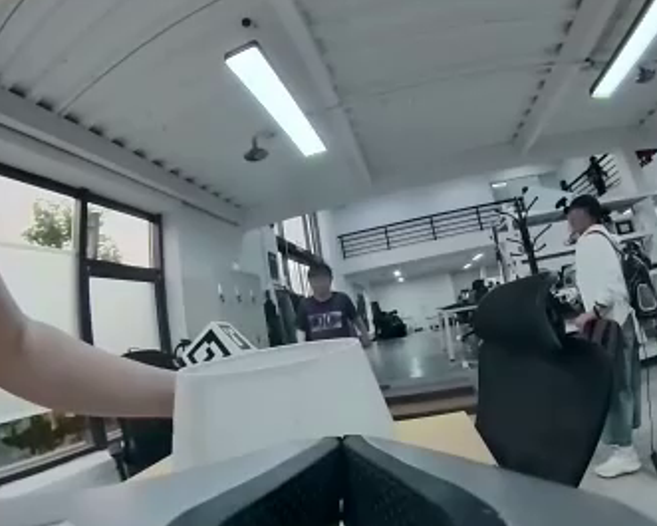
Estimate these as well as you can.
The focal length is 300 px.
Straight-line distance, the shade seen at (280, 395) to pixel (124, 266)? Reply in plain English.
About 10.3 feet, straight-line.
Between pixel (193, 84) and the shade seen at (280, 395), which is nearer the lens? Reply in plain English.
The shade seen at (280, 395) is in front.
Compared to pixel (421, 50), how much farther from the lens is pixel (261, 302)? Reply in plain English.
About 5.1 feet.
